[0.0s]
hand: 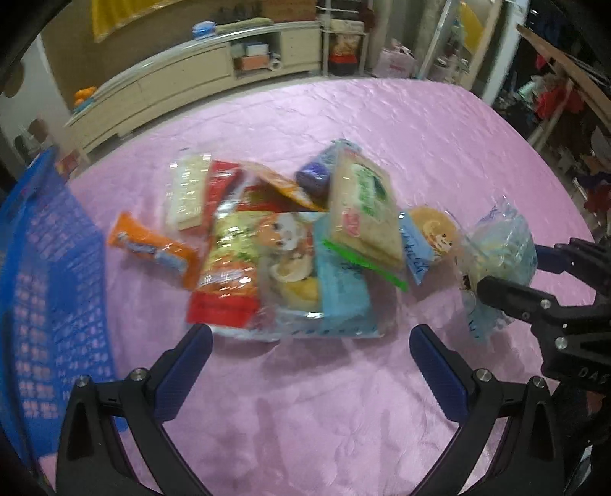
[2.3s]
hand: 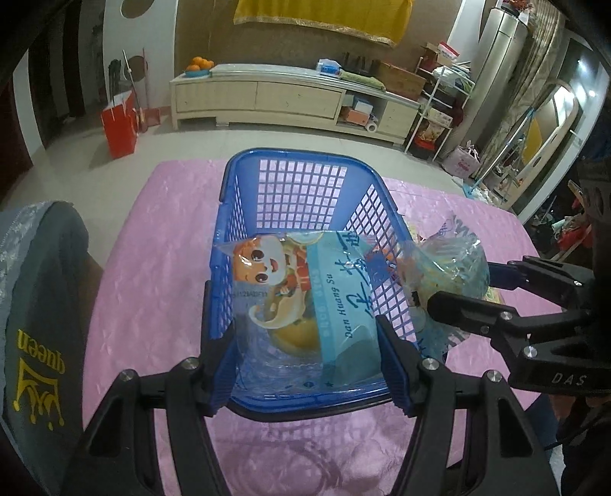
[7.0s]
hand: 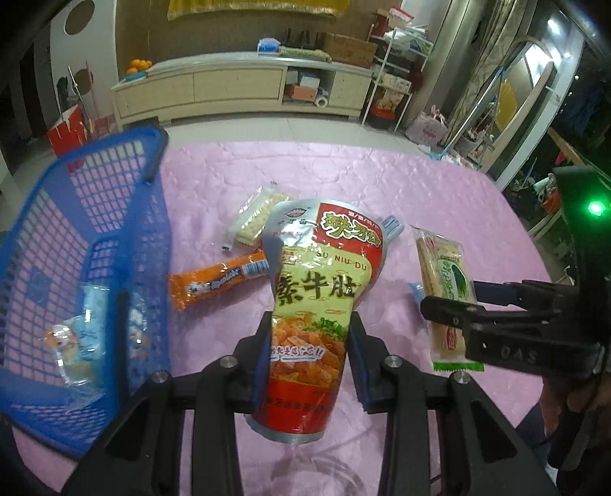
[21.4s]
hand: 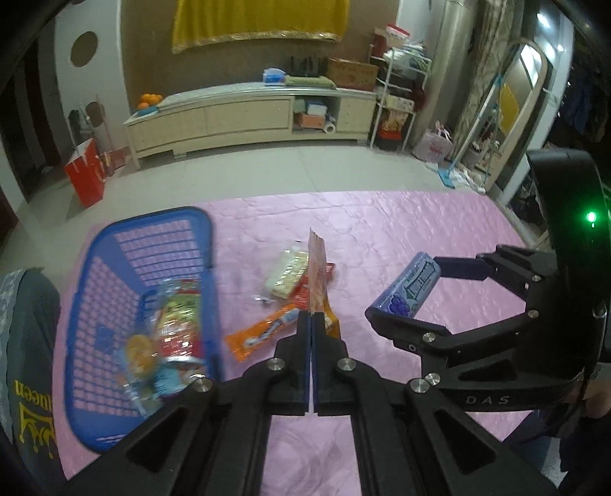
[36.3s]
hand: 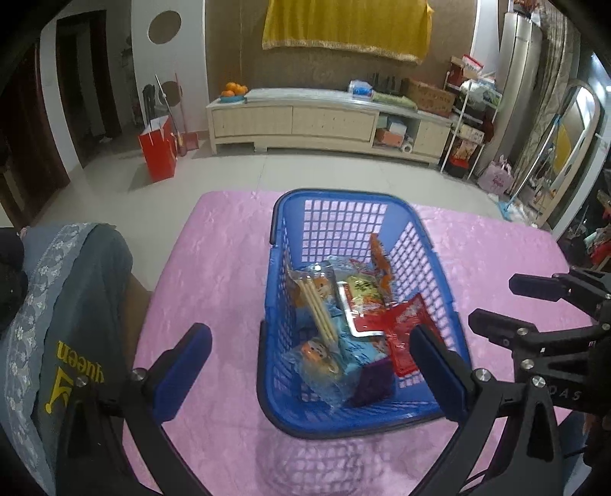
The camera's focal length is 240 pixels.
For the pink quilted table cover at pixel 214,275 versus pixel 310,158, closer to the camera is the pink quilted table cover at pixel 214,275.
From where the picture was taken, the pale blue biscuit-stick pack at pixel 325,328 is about 22 centimetres away.
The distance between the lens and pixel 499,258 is 40 centimetres.
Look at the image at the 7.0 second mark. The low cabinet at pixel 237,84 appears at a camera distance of 105 centimetres.
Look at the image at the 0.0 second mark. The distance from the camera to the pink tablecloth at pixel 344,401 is 14 centimetres.
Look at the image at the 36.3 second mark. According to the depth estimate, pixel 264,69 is 127 centimetres from the camera.
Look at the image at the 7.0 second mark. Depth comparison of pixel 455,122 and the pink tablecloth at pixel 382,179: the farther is pixel 455,122.
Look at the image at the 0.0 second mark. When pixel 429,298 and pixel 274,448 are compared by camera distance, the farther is pixel 429,298.
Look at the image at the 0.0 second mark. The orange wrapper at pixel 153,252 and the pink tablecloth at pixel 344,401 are 19 centimetres apart.
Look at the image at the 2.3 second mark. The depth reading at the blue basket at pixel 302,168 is 26 centimetres.
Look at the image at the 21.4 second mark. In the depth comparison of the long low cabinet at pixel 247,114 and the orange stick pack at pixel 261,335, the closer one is the orange stick pack.
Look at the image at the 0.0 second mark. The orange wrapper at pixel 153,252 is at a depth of 17 centimetres.
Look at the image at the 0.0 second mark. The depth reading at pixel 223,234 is 18 centimetres.
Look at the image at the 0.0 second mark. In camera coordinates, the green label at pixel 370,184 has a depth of 18 centimetres.
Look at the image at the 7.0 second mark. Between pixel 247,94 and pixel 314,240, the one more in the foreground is pixel 314,240.
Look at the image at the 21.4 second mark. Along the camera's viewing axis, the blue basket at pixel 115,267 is 23 centimetres out.
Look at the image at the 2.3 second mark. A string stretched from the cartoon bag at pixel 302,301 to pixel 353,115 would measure 162 centimetres.
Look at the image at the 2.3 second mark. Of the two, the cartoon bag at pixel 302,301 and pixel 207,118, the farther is pixel 207,118.
